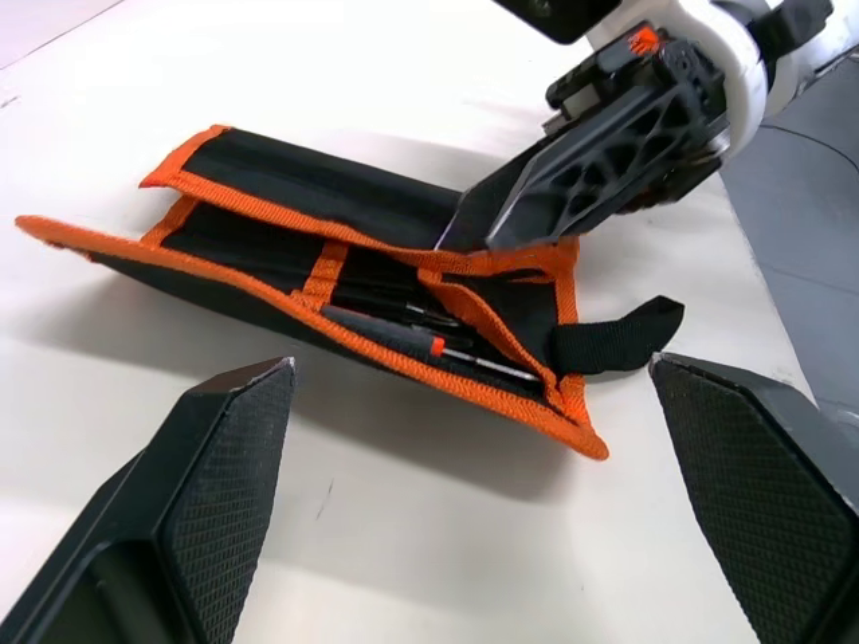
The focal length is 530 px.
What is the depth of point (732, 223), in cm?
27.6
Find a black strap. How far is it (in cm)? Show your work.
Pixel: (622, 345)
Endpoints: (614, 320), (628, 369)
Apparent size = √((628 - 614)² + (369 - 320)²) = 51 px
True size ≈ 1.9 cm
Depth = focal length · true size / apparent size = 530 · 1.9 / 51 = 19.7 cm
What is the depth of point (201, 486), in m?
0.06
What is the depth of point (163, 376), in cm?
16.2
